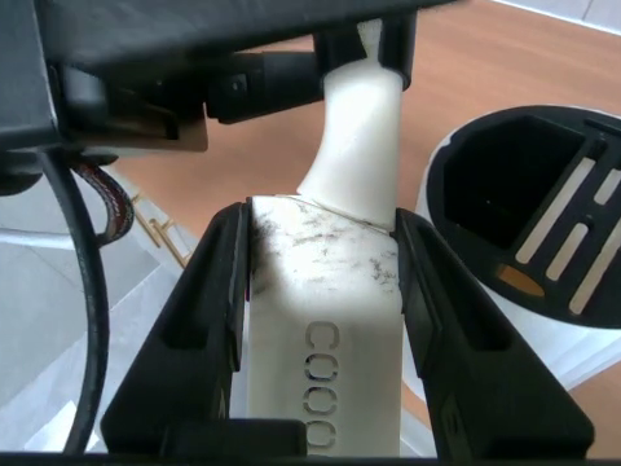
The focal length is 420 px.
So how far away from us is the spot at (282, 207) in this picture? Use cm.
13.4
For this image, determine the depth of the spot at (519, 122). Use cm.
27.2
Give me the depth of the spot at (269, 237). Use cm.
12.9
The spot at (537, 267) — depth? Use cm.
22.3
What's the distance to the spot at (157, 181) from the camera position? Use cm.
56.9
what is distance of the spot at (603, 344) to the camera
Use cm.
20.8
Give an estimate of the distance between the spot at (537, 267) and the spot at (519, 122). Use cm.
10.1
Estimate how far from the lens the spot at (480, 26) is. Use cm.
72.7
